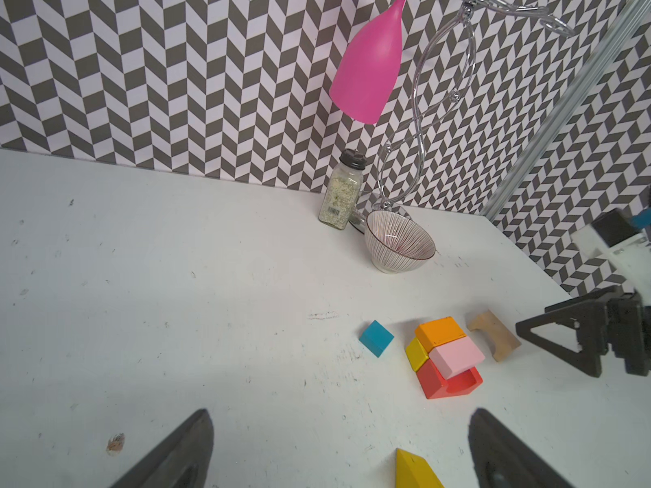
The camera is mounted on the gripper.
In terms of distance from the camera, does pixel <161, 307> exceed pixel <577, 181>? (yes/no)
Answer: no
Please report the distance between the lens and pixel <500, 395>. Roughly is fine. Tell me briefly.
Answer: That's 31 centimetres.
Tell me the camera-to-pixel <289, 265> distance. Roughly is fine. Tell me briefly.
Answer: Looks like 38 centimetres.
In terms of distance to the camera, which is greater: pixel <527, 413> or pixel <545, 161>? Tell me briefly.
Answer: Pixel <545, 161> lies farther out.
